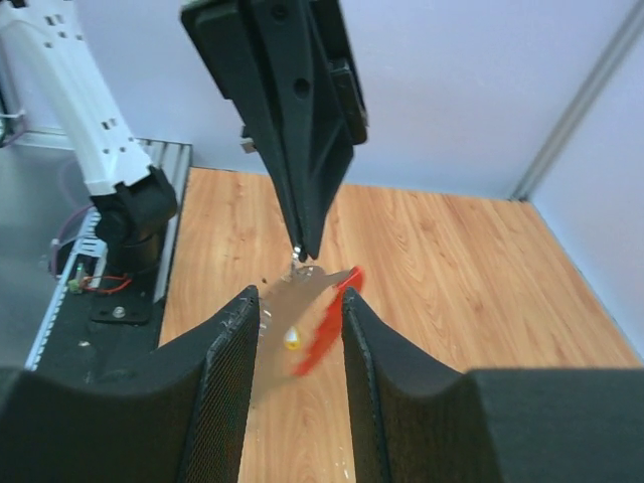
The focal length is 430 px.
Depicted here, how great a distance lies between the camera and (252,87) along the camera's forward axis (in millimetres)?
203

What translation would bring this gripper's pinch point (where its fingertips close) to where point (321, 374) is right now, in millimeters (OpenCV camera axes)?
(7, 146, 387)

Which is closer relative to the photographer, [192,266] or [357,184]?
[192,266]

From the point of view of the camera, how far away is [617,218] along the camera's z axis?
75.4 centimetres

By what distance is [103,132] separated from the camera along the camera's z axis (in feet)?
1.481

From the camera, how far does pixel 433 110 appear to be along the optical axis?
825 millimetres

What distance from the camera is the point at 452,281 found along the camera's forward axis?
0.708 meters

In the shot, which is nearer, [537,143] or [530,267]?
[530,267]

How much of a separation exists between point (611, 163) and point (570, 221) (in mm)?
132

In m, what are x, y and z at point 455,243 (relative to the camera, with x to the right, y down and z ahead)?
(0.240, 0.003, 0.784)

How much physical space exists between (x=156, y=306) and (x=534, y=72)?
76.2 centimetres

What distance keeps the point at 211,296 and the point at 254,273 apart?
0.073 meters

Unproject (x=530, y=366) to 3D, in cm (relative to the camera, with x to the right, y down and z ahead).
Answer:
(29.7, 17.8, 61.7)

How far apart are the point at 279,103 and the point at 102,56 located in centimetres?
63.2

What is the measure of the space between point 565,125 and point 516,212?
19.4 centimetres

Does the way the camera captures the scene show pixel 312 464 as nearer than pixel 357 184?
Yes

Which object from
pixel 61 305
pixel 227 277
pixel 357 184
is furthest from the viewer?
pixel 357 184

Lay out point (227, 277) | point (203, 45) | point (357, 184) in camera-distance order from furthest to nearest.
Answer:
point (357, 184) → point (227, 277) → point (203, 45)

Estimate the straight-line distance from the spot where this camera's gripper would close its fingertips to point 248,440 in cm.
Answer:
37.4

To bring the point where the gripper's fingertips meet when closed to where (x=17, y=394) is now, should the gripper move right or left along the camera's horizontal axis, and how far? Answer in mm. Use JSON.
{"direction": "left", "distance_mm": 16}

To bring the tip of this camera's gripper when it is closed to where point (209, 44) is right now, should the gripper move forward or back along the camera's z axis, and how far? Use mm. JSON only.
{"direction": "forward", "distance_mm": 48}

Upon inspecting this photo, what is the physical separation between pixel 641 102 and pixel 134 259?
2.744 ft

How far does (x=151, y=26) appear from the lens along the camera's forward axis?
2.199 feet

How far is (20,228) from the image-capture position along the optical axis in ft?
1.942

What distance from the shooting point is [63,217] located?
0.623 meters

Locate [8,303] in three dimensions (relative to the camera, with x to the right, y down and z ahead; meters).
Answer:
(-0.374, 0.074, 0.508)

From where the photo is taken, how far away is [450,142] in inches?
34.62
